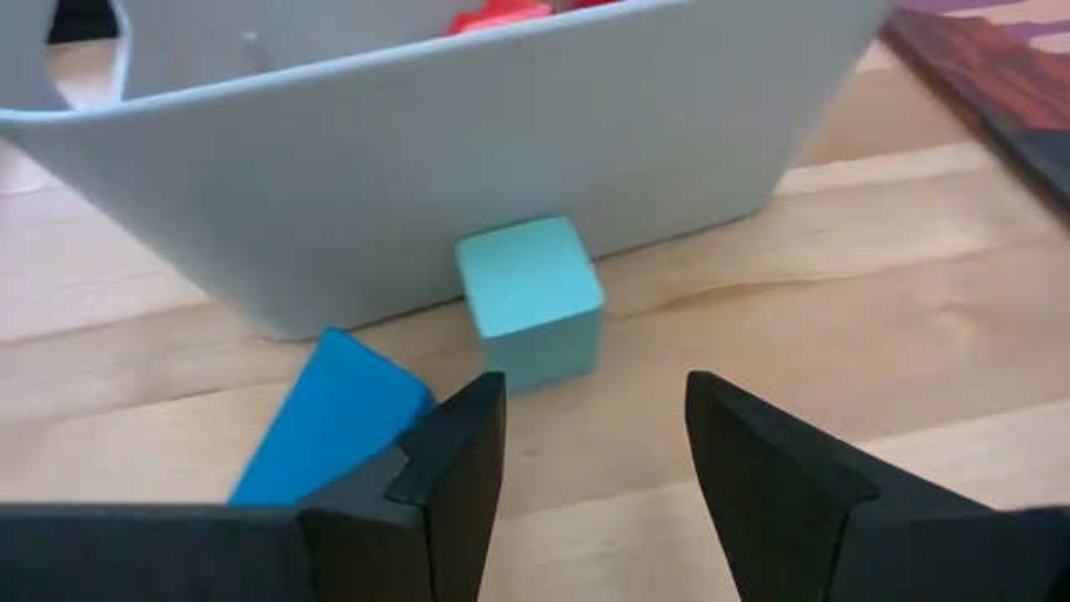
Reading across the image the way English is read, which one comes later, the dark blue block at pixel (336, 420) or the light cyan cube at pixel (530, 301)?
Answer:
the light cyan cube
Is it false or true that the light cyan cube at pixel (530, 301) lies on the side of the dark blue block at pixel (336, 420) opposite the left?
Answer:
true
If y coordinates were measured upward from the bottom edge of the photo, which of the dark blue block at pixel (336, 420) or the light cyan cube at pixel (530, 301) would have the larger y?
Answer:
the light cyan cube
